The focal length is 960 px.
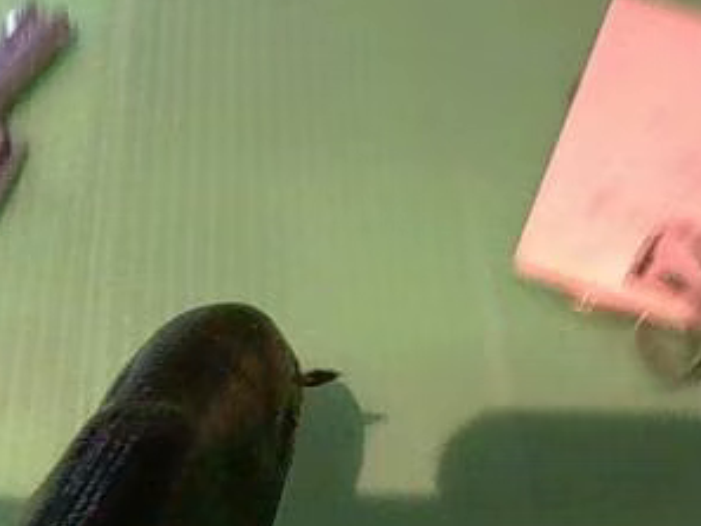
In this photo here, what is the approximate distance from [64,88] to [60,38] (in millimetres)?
12

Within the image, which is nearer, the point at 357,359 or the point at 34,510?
the point at 34,510

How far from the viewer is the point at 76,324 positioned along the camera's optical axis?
14.8 centimetres

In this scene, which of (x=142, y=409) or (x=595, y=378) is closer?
(x=142, y=409)

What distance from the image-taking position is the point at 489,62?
18.1 cm

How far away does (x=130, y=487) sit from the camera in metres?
0.069

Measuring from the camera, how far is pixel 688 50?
17.9 cm

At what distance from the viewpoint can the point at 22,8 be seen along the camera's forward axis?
0.184 metres

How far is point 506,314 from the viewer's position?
0.149 metres

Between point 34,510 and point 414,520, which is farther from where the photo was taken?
point 414,520

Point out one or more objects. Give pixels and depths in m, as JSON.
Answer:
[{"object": "small metal hook", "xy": [680, 314], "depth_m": 0.148}, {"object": "pale square card", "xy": [699, 175], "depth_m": 0.161}]

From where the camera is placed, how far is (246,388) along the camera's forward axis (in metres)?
0.088

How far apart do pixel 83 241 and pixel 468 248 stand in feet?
0.198

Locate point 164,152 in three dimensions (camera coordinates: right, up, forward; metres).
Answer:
(-0.031, 0.018, 0.167)

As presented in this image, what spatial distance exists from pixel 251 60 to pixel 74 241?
0.049 m

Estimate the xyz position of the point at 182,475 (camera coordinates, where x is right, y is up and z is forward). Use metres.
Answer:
(-0.012, -0.015, 0.071)

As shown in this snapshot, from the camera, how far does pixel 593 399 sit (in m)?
0.141

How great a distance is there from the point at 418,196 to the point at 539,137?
0.026 m
